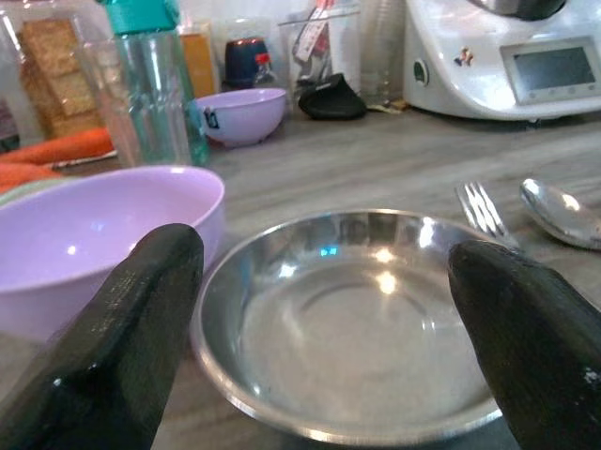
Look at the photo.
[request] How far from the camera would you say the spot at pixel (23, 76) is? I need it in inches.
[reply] Maybe 22.0 inches.
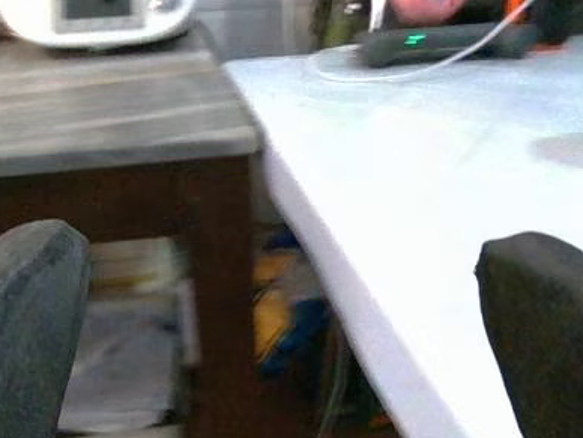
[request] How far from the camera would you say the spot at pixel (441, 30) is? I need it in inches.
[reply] Maybe 28.1 inches.
